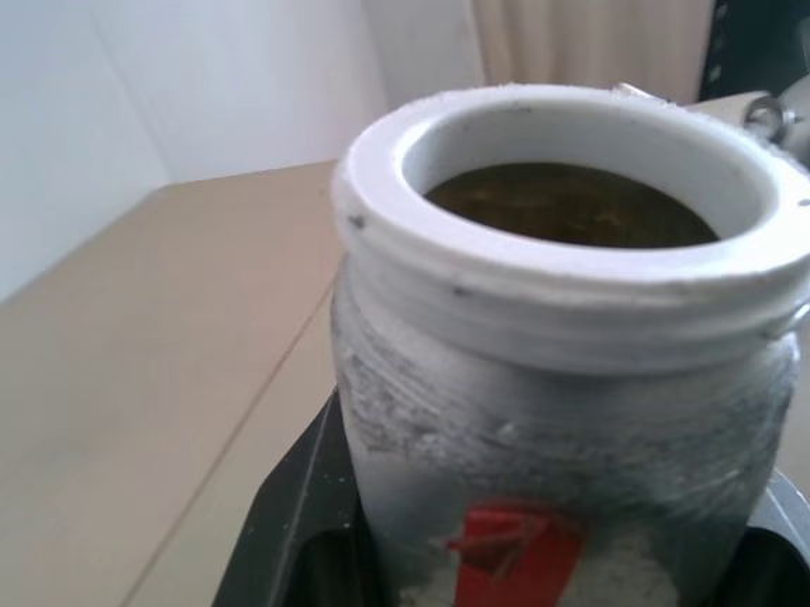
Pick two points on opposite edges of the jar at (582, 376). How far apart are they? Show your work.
Real size: about 4.7 cm
Opposite edges: (338, 374), (794, 379)
Size in pixels = sqrt((794 - 338)^2 + (379 - 374)^2) = 456 px
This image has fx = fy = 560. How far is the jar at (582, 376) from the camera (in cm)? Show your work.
Distance = focal length * real size / size in pixels = 560 * 4.7 / 456 = 5.8 cm
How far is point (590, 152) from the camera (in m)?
0.062
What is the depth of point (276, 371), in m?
0.386
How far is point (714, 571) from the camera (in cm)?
6.1
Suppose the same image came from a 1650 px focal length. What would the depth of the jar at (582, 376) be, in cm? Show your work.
Distance = focal length * real size / size in pixels = 1650 * 4.7 / 456 = 17.0 cm
